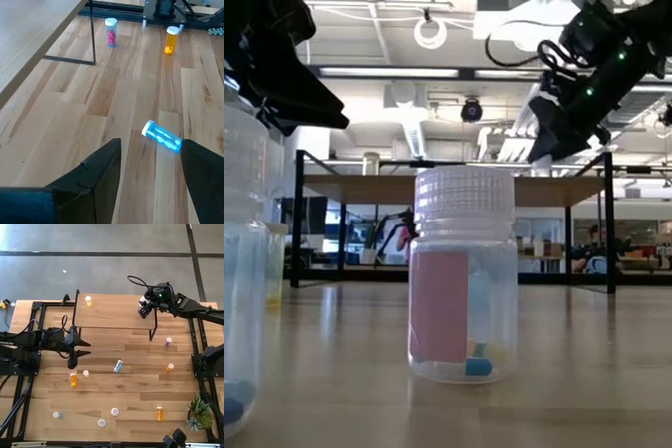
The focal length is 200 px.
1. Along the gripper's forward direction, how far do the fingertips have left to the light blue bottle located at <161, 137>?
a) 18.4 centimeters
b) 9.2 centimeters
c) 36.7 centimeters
a)
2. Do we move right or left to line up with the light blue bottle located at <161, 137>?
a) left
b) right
b)
